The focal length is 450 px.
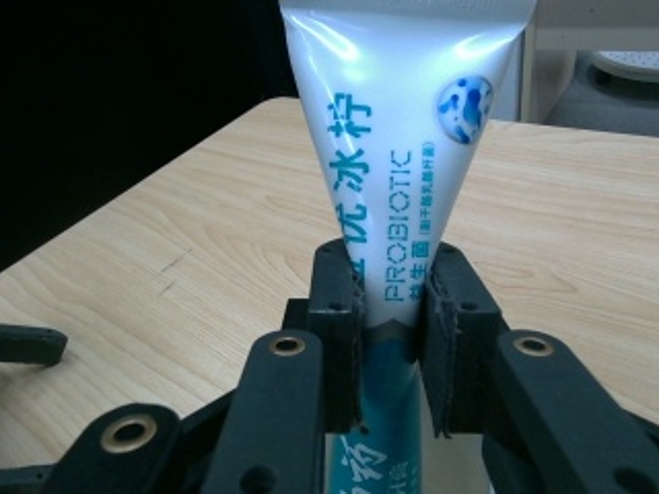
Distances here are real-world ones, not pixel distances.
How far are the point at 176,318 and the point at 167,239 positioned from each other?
96 mm

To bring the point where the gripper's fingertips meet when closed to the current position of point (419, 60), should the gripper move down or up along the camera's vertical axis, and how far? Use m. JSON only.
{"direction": "up", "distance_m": 0.036}

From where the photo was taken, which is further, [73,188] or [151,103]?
[151,103]

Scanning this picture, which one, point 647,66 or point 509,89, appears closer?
point 509,89

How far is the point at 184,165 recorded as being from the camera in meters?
0.476

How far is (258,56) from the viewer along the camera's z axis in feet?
4.795

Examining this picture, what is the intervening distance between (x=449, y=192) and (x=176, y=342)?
24.8 centimetres

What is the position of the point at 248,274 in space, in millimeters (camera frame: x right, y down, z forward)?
(-57, 20, 320)

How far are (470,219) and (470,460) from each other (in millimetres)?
171

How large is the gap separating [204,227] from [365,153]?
0.321 meters

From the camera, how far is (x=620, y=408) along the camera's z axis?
5.5 cm

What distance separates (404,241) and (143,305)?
11.07 inches

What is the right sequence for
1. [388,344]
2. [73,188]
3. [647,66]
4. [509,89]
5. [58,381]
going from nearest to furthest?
[388,344] < [58,381] < [73,188] < [509,89] < [647,66]

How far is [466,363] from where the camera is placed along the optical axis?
0.249 ft

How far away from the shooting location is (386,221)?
82mm

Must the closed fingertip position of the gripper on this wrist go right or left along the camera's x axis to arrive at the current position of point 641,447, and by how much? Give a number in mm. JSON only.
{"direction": "right", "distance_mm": 22}

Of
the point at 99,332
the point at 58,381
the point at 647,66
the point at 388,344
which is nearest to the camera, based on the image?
the point at 388,344

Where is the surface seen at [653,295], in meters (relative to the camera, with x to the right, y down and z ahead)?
(0.177, 0.026, 0.235)

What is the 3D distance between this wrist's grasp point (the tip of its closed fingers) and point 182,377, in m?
0.195

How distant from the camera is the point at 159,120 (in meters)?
1.330

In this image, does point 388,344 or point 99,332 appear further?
point 99,332

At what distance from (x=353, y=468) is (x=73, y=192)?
51.17 inches

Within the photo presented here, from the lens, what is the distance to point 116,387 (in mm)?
270

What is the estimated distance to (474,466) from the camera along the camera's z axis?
0.627 ft

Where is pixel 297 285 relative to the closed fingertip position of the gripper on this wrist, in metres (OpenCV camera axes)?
(-0.034, 0.019, 0.190)

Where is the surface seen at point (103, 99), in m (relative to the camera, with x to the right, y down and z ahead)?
(-0.586, -0.384, 1.185)

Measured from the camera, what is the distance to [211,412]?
0.068 m
